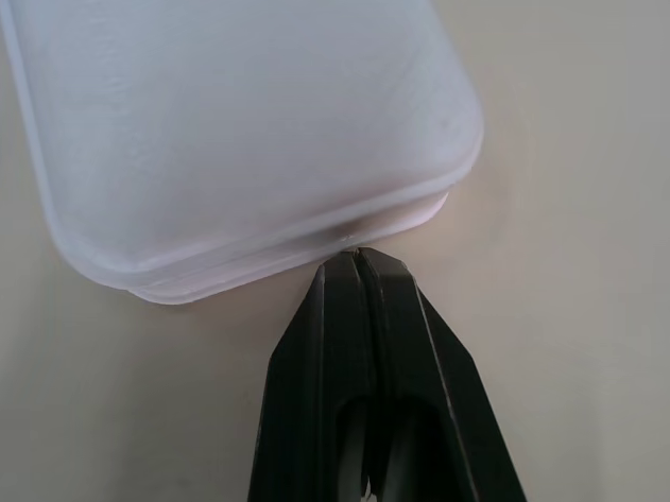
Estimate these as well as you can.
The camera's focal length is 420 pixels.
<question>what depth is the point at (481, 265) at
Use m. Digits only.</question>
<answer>0.104</answer>
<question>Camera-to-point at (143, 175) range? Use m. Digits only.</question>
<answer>0.079</answer>
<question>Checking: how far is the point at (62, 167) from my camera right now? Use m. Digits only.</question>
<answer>0.080</answer>
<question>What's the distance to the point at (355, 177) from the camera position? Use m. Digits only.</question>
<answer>0.079</answer>
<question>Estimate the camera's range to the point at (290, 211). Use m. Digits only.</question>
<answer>0.078</answer>
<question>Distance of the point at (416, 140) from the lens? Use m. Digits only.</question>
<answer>0.082</answer>
